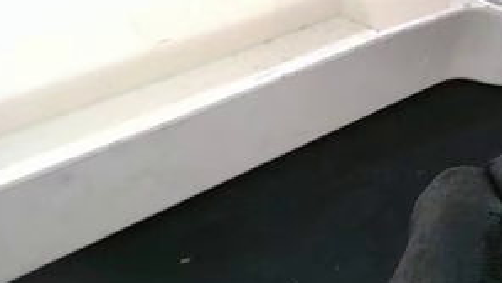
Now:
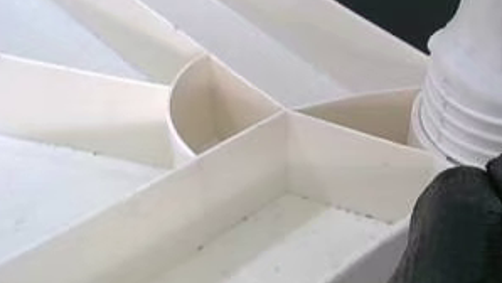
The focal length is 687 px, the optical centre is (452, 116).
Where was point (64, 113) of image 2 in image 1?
out of view
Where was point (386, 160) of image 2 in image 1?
out of view
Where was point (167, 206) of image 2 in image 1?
out of view
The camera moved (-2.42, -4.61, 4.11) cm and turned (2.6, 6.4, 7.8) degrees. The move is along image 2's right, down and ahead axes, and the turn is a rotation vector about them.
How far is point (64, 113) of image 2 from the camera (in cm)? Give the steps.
Same point in image 1: out of view, so can't triangulate
Depth ≈ 24.0 cm
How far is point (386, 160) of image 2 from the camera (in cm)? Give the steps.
Same point in image 1: out of view, so can't triangulate
Depth ≈ 21.5 cm
